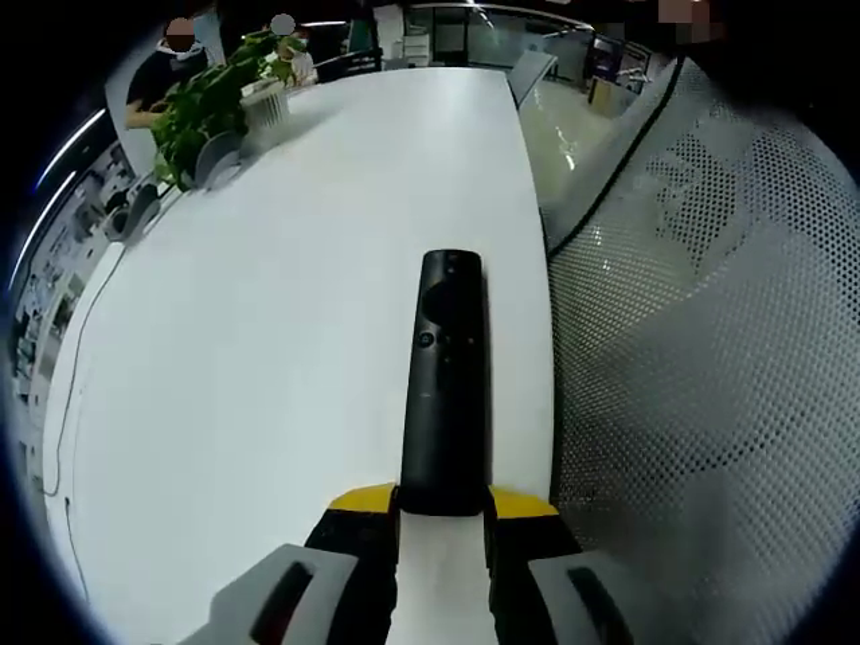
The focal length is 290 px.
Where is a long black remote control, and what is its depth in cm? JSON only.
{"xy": [444, 469], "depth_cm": 10.5}
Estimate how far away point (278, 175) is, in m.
0.28
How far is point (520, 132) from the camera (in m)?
0.31
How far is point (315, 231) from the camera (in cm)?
20.8
